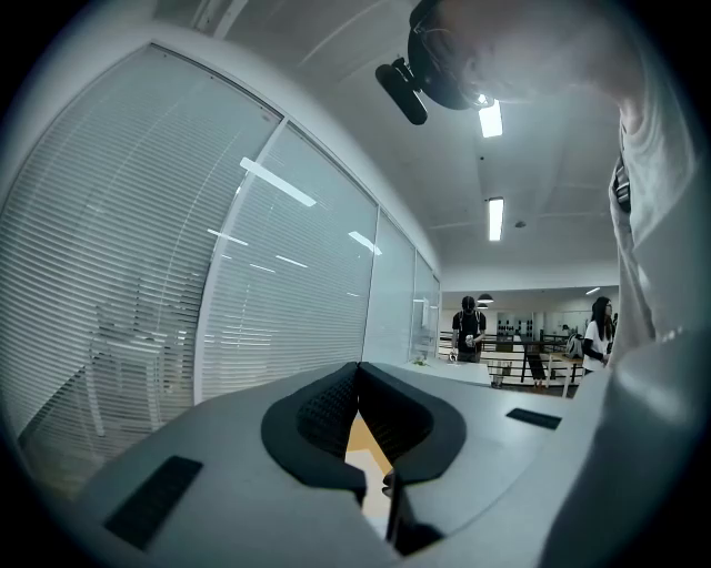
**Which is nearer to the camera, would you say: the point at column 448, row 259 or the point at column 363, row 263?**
point at column 363, row 263

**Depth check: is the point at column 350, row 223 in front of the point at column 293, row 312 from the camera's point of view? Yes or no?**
No.

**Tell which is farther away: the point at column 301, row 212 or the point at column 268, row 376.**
point at column 301, row 212

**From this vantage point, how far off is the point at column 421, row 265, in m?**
2.86

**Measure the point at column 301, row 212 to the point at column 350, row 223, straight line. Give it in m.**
0.47

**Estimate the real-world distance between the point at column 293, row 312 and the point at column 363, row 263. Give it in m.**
0.77

